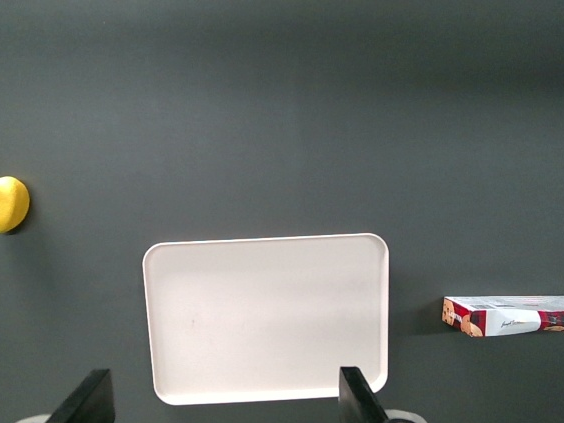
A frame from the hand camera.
- quick check: the tray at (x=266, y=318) left or right of the tool tip
= right
- How far forward must the end effector still travel before its fingertips draw level with the tray in centimeters? A rough figure will do. Leave out the unit.
= 42
